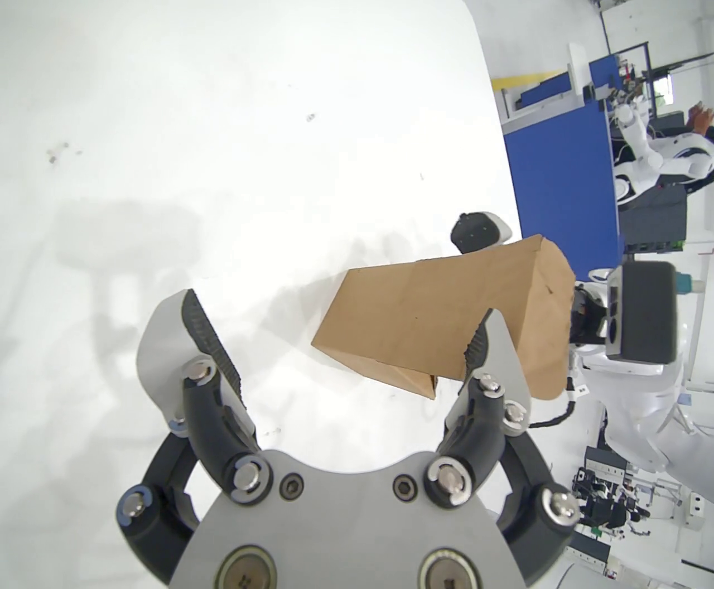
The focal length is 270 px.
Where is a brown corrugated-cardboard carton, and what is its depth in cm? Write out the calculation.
Position in the image: (403, 326)
Opposite edges: (326, 315), (570, 317)
Size in the image = √((570 − 326)² + (317 − 315)²) = 244 px
Physical size ≈ 16.7 cm
Distance = focal length × physical size ÷ size in the image = 270 × 16.7 ÷ 244 = 18.5 cm
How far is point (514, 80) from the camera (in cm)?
229.5
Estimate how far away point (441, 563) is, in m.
0.047
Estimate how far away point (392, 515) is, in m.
0.052
